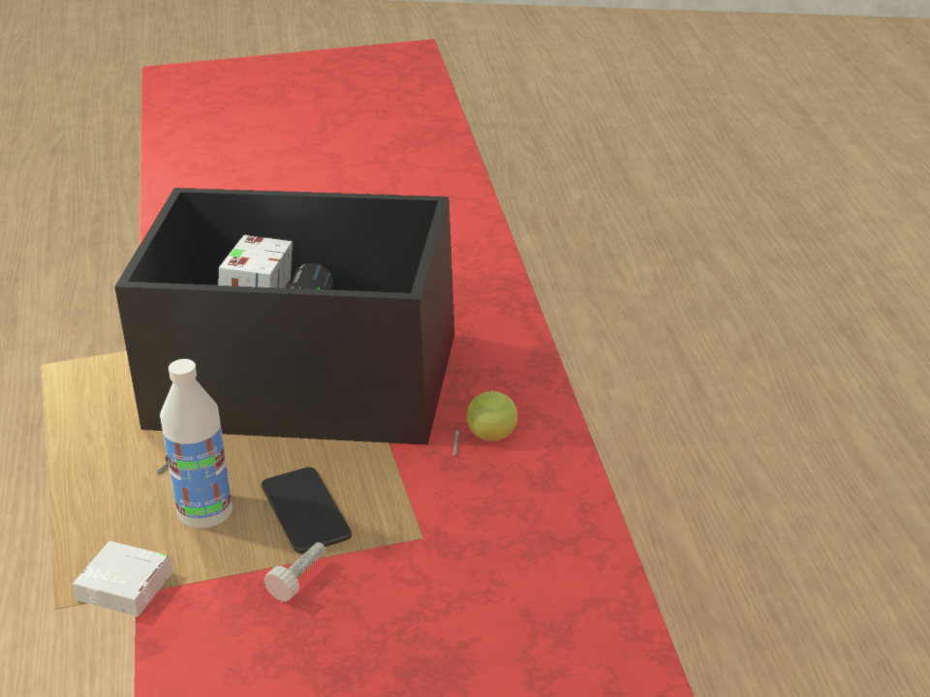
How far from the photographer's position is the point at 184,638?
1712 millimetres

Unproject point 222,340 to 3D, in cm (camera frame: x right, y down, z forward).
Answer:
(-30.2, -1.0, 193.7)

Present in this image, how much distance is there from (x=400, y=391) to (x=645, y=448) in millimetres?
1442

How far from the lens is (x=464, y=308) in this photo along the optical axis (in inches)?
88.92

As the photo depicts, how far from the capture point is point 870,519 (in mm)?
3089

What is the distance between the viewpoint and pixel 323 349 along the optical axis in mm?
1925

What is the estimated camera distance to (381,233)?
6.923 ft

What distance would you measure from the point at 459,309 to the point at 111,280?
75.52 inches

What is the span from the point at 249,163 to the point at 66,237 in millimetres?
1631

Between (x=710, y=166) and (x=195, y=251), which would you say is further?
(x=710, y=166)

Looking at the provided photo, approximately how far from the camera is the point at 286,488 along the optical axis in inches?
75.22

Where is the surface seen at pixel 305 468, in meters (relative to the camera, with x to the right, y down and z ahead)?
(-0.199, 0.149, 1.943)

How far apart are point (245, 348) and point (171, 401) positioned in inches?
7.00

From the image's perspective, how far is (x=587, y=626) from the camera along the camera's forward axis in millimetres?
1707

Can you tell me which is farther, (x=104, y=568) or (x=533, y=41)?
(x=533, y=41)

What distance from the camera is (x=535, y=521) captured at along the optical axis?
185.8 centimetres

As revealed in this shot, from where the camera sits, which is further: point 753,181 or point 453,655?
point 753,181
